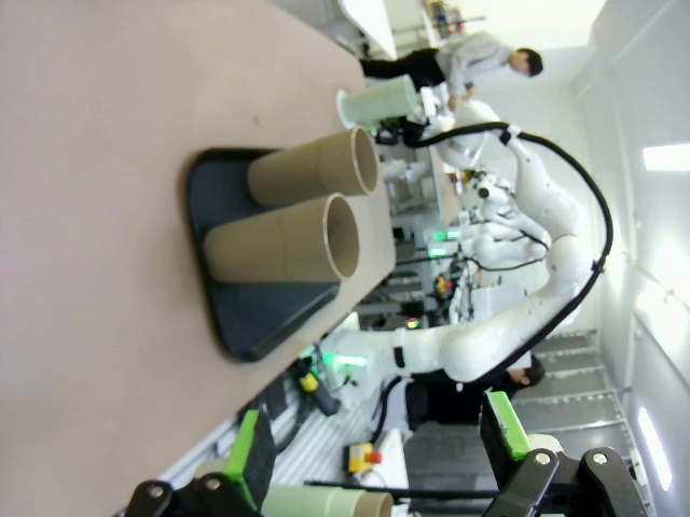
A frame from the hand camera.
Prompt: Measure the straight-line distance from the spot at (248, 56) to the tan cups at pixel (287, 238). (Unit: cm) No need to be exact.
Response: About 34 cm.

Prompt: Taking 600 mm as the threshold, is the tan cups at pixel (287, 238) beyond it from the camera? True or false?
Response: False

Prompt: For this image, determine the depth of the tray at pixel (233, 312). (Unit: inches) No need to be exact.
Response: It's 18 in away.

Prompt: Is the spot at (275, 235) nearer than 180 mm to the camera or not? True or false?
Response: False

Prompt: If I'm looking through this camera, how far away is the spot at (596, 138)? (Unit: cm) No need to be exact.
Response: Close to 398 cm.

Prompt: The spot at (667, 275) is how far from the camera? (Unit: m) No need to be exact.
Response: Depth: 2.72 m.

